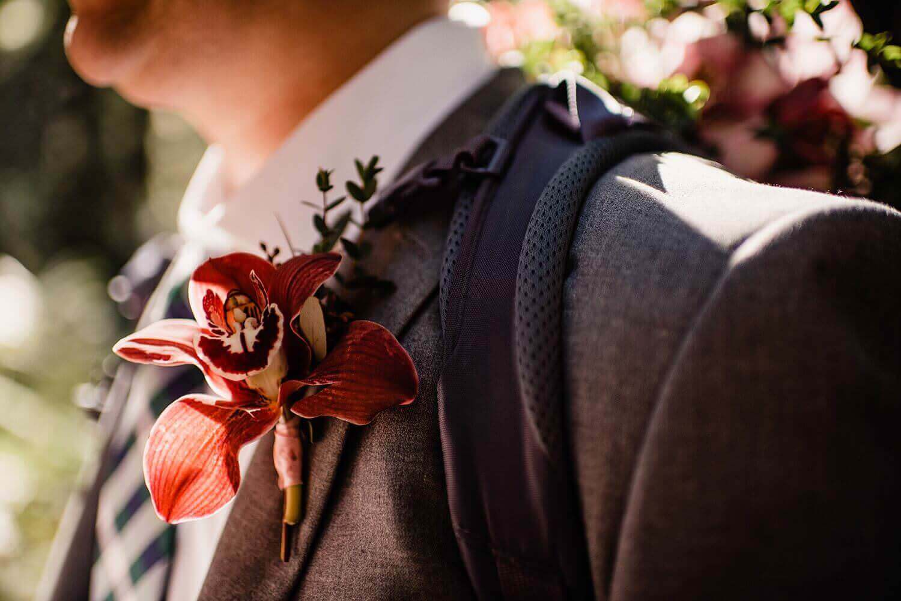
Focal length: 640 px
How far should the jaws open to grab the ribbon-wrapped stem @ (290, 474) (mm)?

approximately 8 mm

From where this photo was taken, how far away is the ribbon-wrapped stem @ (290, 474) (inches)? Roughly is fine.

approximately 8 in

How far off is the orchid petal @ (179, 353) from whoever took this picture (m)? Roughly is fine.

approximately 0.19 m

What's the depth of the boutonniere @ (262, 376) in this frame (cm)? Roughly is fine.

approximately 19 cm

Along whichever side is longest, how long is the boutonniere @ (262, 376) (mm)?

approximately 120 mm

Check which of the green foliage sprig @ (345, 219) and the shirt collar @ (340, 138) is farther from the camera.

the shirt collar

